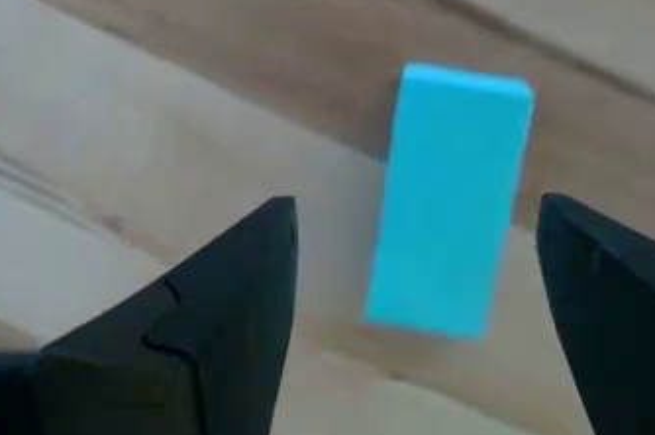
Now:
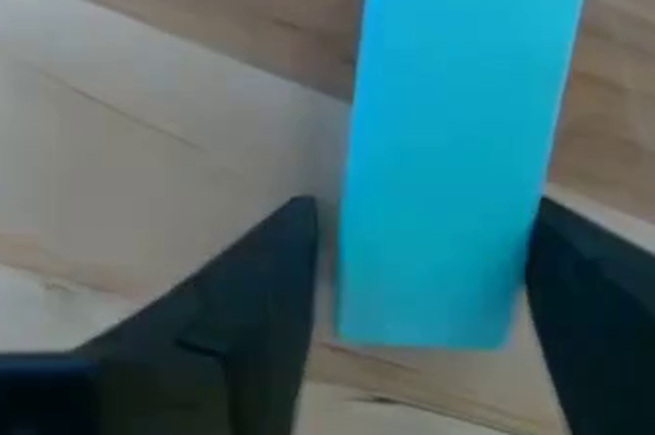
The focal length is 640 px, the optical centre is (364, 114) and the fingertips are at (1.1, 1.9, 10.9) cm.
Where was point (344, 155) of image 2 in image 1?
[380, 198]
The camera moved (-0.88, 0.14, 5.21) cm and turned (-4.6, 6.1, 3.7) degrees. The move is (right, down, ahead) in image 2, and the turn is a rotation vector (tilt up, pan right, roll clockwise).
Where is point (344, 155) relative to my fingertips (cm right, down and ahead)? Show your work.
Same point in image 1: (380, 198)
Lens distortion: small
With the camera's turn undone = (380, 198) rotated by (4.6, -6.1, -3.7) degrees = (316, 147)
Shift in x = 316 − 344 = -28 px
Pixels from centre = 316 − 364 = -48 px
Depth = (focal length × move right − pixels from centre × move ahead) ÷ shift = (640 × (-0.88) − (-48) × 5.21) ÷ (-28) = (-563.2 − (-250.08)) ÷ (-28) = -313.12 ÷ (-28) = 11.2 cm
Right of the camera = (x − centre x) × depth ÷ focal length = (344 − 364) × 11.2 ÷ 640 = -0.3 cm
Down from the camera = (y − centre y) × depth ÷ focal length = (155 − 114) × 11.2 ÷ 640 = 0.7 cm
Offset = (right, down, depth) − fingertips = (-0.3, 0.7, 11.2) − (1.1, 1.9, 10.9) = (-1.4, -1.2, 0.3) cm
Would the fingertips close on that exact spot? maybe
